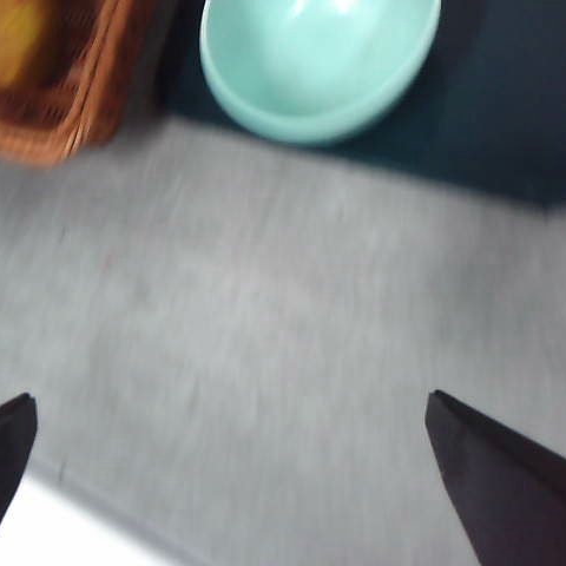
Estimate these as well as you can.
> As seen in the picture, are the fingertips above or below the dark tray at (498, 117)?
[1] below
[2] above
[1] below
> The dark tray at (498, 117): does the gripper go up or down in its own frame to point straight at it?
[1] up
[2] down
[1] up
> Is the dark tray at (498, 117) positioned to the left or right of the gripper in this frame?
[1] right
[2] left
[1] right
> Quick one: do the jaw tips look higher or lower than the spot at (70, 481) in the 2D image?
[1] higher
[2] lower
[1] higher
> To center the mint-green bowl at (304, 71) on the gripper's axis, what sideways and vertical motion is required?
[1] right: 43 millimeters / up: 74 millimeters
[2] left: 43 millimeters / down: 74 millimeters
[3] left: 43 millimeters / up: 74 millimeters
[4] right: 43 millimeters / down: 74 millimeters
[1] right: 43 millimeters / up: 74 millimeters
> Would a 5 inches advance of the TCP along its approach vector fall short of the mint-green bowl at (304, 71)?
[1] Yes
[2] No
[1] Yes
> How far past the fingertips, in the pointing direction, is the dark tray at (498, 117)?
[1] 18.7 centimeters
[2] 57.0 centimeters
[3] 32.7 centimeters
[1] 18.7 centimeters
